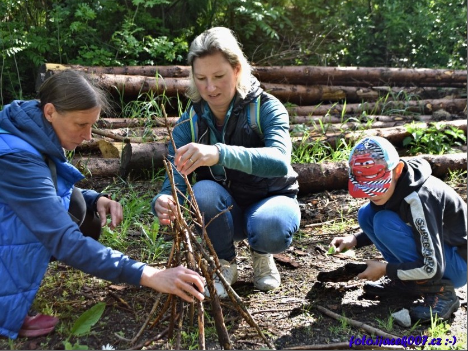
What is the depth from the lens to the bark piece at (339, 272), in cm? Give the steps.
Opposite edges: (318, 281), (367, 265)
Actual span parallel to the image plane ≈ 29.0 cm
Span in the image = √((367 − 318)² + (281 − 265)²) = 52 px
Focal length ≈ 520 px
Depth = focal length × actual span ÷ span in the image = 520 × 29.0 ÷ 52 = 290.0 cm
